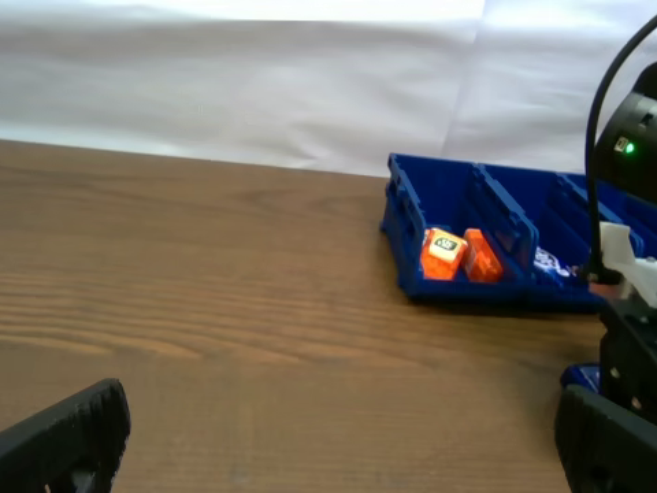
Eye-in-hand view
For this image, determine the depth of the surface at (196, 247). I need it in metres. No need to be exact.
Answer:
0.43 metres.
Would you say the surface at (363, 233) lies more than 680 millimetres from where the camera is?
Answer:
No.
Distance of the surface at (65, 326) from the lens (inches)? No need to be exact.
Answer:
13 inches.
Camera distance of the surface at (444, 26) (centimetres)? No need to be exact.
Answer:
51 centimetres.
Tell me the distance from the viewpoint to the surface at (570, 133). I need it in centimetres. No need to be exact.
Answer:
59 centimetres.
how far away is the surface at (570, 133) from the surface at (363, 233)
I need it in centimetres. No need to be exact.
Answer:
34 centimetres.
